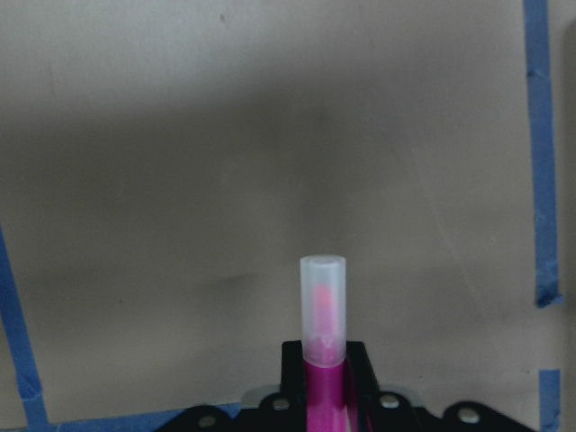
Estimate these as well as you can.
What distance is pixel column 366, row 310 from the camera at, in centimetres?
19.0cm.
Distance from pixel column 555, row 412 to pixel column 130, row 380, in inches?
8.0in.
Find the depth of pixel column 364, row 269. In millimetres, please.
186mm.
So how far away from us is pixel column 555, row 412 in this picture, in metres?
0.202m.
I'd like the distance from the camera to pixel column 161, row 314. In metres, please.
0.187m.
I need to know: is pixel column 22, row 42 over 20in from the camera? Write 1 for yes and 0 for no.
0
